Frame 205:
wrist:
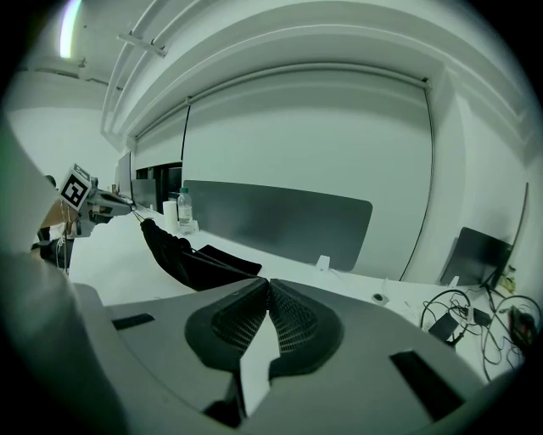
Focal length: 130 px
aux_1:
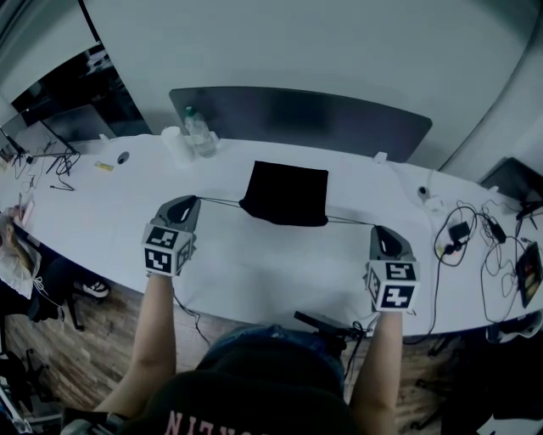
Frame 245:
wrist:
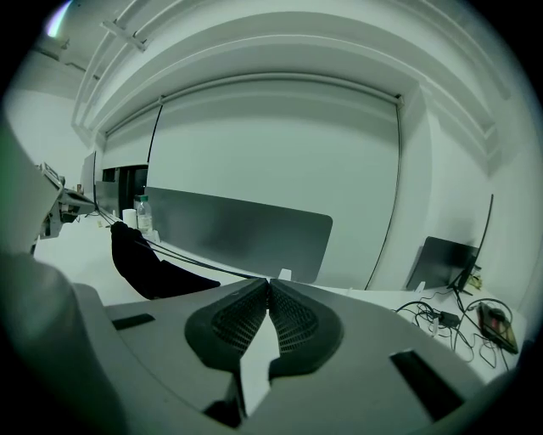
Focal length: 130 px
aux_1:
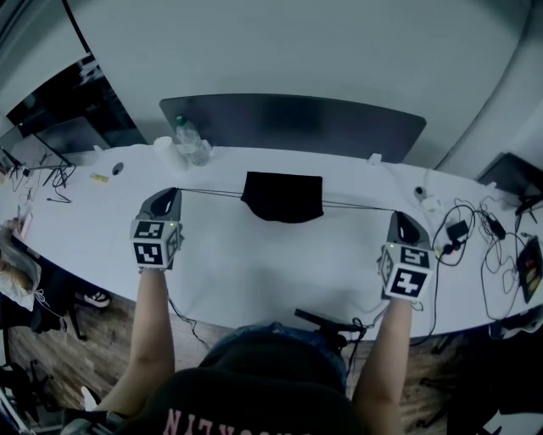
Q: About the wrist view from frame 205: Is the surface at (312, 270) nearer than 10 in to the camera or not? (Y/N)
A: N
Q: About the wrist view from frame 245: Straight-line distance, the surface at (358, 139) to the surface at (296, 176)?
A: 15.2 in
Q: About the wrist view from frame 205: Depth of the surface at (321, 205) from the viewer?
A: 14.6 in
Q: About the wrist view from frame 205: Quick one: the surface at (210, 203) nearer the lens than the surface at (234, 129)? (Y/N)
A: Y
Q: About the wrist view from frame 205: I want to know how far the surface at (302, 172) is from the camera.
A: 24.4 in
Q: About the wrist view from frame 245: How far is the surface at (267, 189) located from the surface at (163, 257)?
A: 21.7 in
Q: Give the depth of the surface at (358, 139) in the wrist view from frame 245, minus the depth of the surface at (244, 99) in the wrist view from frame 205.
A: -5.4 in
